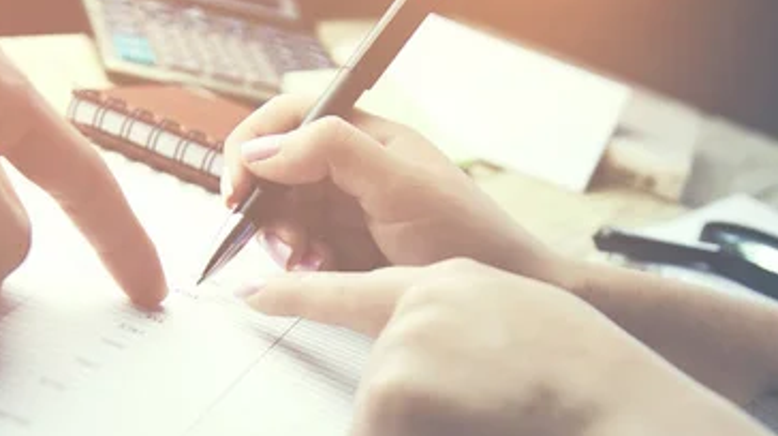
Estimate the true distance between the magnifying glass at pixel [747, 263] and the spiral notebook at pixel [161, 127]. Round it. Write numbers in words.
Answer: Thirteen inches
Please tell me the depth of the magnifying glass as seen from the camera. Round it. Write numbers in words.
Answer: Thirty-five inches
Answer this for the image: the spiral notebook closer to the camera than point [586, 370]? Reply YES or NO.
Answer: NO
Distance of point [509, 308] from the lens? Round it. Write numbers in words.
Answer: Twenty-four inches
